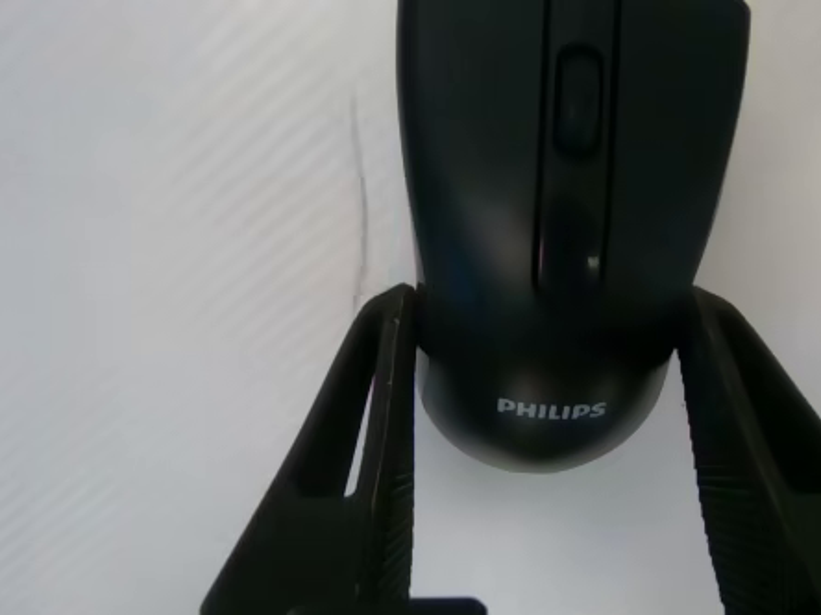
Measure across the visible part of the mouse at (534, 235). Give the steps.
Physical span ~ 5.2 cm
Edge pixels: (415, 235), (709, 235)
Span in the image = 709 - 415 = 294 px
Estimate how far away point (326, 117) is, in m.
0.151
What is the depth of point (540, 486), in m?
0.197
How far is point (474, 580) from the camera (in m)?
0.210
